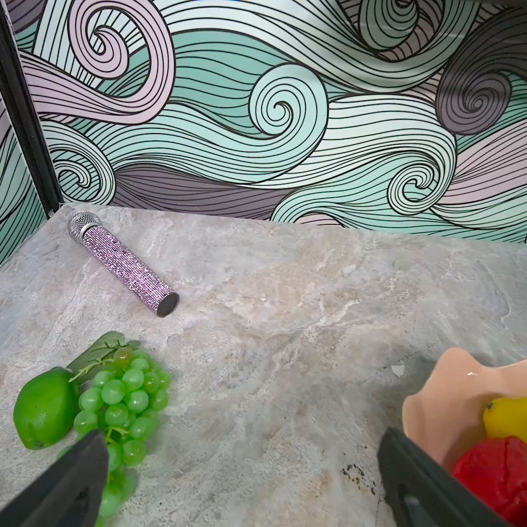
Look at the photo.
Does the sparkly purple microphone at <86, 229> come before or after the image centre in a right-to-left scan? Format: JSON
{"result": "after"}

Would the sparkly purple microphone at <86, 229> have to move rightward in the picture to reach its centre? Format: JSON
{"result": "yes"}

